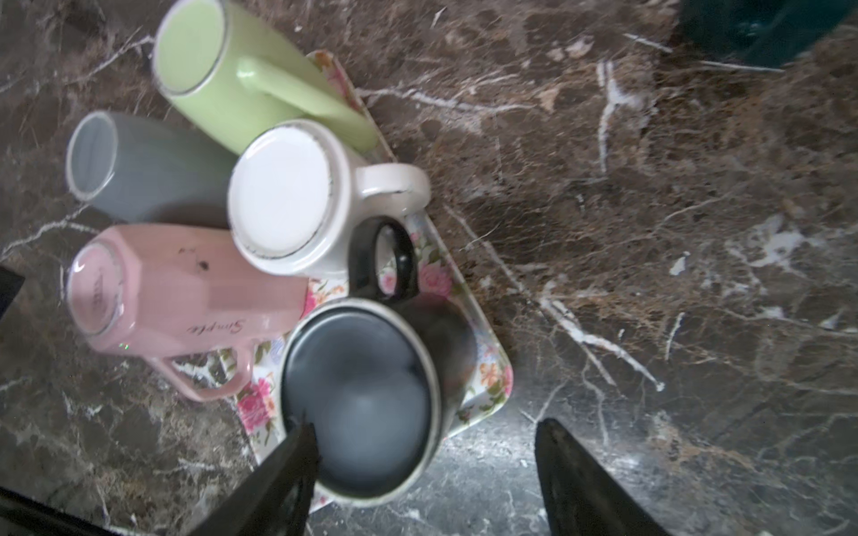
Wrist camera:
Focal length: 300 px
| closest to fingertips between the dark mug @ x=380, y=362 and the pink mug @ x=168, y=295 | the dark mug |
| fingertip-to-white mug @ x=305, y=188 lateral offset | 6.3 cm to the left |
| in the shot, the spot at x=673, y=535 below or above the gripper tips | below |
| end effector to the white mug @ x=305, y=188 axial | 9.7 cm |
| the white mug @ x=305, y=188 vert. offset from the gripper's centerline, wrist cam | 5.0 cm up |
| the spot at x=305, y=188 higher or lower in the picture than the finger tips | higher |
